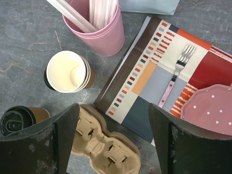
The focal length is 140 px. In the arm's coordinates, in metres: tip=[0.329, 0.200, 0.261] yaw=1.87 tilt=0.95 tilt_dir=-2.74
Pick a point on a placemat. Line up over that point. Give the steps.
Placemat: at (152, 76)
Spot straight below the gripper: (126, 101)
Error right in the image ≈ 0.071 m
Error up in the image ≈ 0.070 m
Image right, in the arm's axes = (cos(yaw), sin(yaw)) = (cos(1.87), sin(1.87)) = (-0.295, 0.956)
Image up, in the arm's axes = (-sin(yaw), cos(yaw)) = (-0.956, -0.295)
Move = error right * image right + error up * image up = 0.071 * (-0.295, 0.956) + 0.070 * (-0.956, -0.295) = (-0.088, 0.047) m
Goal = tip + move = (0.329, 0.200) + (-0.088, 0.047) = (0.241, 0.247) m
Length of the move = sqrt((-0.088)^2 + 0.047^2) = 0.100 m
Lined up to begin with (within 0.02 m)? 0.100 >= 0.02, so no
